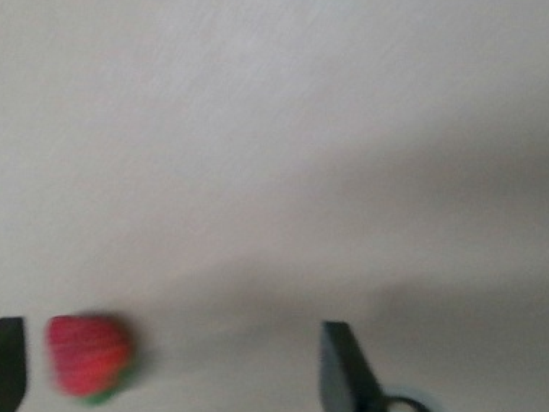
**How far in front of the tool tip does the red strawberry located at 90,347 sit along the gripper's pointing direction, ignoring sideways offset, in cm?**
5.8

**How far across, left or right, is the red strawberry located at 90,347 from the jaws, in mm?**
39 to the left

